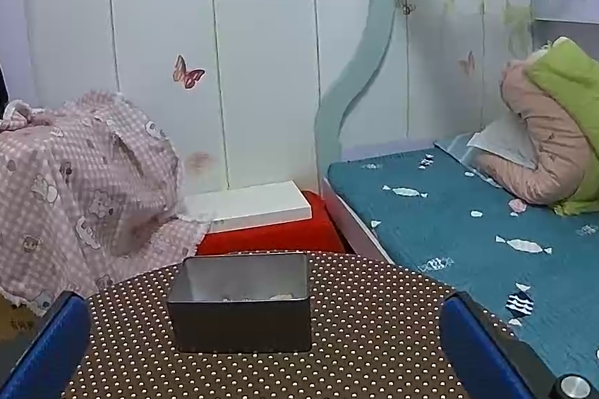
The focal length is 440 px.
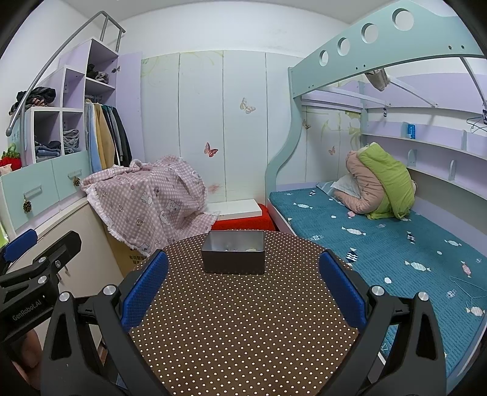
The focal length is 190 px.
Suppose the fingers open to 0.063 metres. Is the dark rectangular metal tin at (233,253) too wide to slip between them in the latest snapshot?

yep

